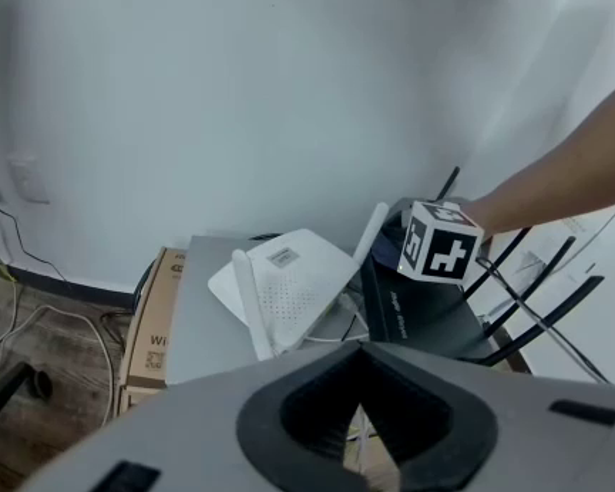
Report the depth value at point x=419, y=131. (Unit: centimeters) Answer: 30.2 cm
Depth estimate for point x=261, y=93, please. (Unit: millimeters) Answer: 256 mm
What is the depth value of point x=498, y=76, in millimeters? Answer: 215 mm
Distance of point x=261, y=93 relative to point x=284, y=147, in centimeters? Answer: 8.4 cm
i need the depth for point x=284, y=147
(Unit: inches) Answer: 12.4 in
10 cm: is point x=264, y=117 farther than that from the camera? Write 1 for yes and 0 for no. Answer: 1
